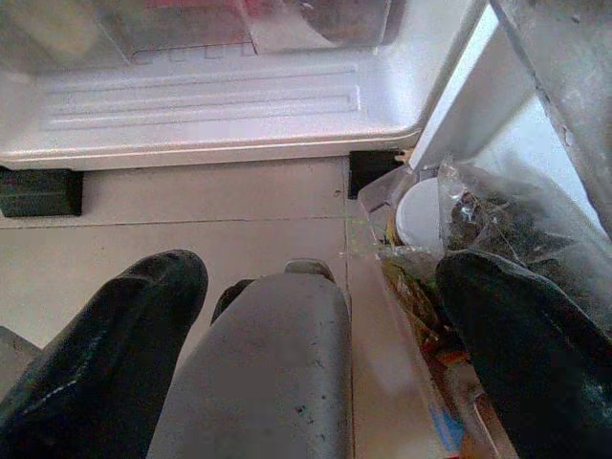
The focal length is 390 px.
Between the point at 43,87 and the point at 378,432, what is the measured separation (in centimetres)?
66.3

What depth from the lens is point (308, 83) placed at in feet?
1.62

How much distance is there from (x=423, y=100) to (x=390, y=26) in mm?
109

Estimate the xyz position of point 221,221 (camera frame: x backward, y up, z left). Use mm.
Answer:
(-569, 6, 125)

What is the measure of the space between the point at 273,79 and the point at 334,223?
0.683ft

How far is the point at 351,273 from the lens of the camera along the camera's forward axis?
1.786 ft

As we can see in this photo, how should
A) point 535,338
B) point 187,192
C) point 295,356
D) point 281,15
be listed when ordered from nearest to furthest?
point 535,338 → point 295,356 → point 281,15 → point 187,192

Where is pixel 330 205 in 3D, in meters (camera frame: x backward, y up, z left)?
(-0.555, 0.029, -0.034)

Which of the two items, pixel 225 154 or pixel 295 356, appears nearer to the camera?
pixel 295 356

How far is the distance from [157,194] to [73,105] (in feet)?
0.53

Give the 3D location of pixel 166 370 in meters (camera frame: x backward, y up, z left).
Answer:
(-0.082, -0.031, 0.030)

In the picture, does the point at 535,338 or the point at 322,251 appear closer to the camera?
the point at 535,338

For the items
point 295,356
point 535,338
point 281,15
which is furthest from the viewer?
point 281,15

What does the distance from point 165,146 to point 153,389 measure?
0.50 m

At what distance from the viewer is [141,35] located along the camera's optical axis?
49.7 centimetres

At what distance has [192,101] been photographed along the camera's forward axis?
0.51 meters

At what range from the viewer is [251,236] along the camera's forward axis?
0.56 metres

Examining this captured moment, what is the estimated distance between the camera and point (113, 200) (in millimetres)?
590

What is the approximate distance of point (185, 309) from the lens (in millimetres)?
92

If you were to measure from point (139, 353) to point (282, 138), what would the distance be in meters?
0.45

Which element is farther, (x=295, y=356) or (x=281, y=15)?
(x=281, y=15)

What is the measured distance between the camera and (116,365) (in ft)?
0.20

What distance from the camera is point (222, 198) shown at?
57.2 centimetres
